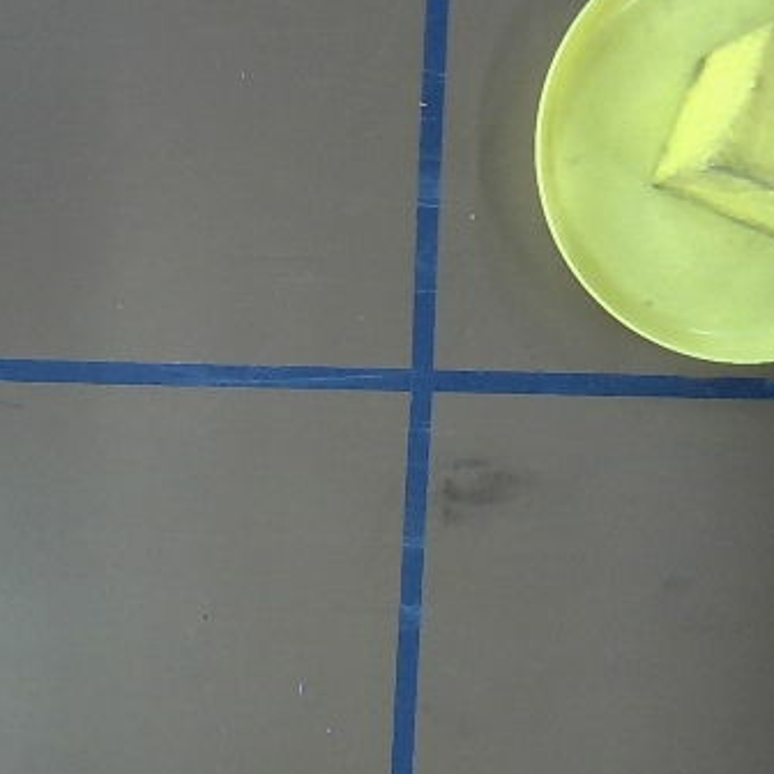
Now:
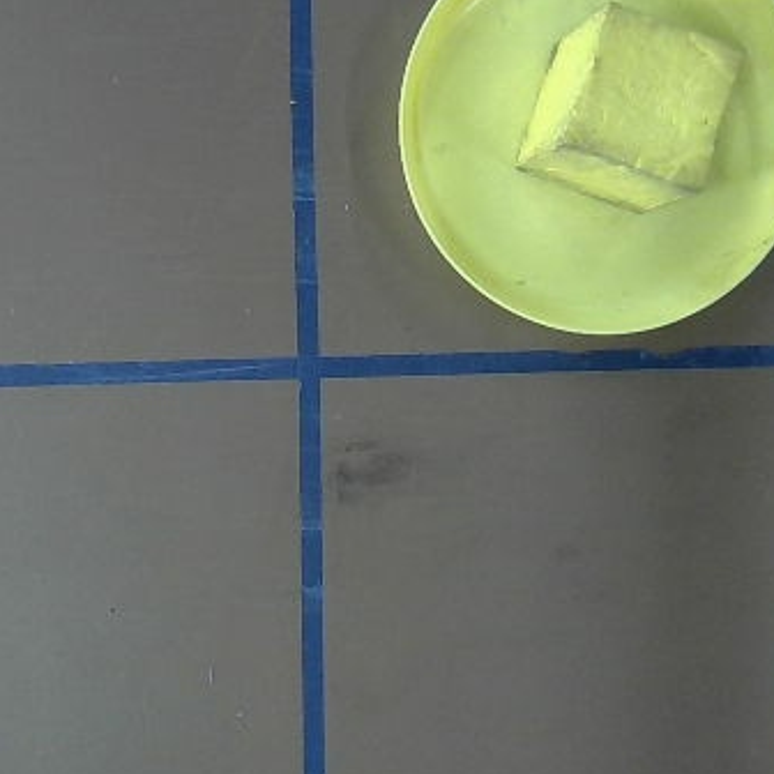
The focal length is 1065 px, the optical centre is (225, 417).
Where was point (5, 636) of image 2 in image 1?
[95, 638]
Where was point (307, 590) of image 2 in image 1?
[405, 608]
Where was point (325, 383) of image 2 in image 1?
[437, 397]
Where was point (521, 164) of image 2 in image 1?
[658, 181]
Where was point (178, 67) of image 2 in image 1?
[306, 63]
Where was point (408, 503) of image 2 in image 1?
[516, 525]
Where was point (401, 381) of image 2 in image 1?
[517, 399]
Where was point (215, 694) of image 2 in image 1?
[305, 709]
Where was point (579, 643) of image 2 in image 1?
[682, 678]
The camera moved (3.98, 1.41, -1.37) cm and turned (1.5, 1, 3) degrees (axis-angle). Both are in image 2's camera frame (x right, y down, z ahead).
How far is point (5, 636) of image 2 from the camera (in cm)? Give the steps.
Same point in image 1: (95, 638)
Lens distortion: small
Corrected for the turn = (95, 638) rotated by (-1.5, -1, -3) degrees = (88, 675)
Disparity in x = 88 - 5 = 83 px
Pixels from centre = 88 - 225 = -137 px
Depth = (focal length × move right - pixels from centre × move ahead) / disparity = (1065 × 3.98 - (-137) × (-1.37)) / 83 = (4238.7 - 187.69) / 83 = 4051.01 / 83 = 48.8 cm
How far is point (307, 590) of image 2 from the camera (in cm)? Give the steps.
Same point in image 1: (405, 608)
Lens distortion: small
Corrected for the turn = (405, 608) rotated by (-1.5, -1, -3) degrees = (397, 627)
Disparity in x = 397 - 307 = 90 px
Pixels from centre = 397 - 225 = 172 px
Depth = (focal length × move right - pixels from centre × move ahead) / disparity = (1065 × 3.98 - 172 × (-1.37)) / 90 = (4238.7 - (-235.64)) / 90 = 4474.34 / 90 = 49.7 cm
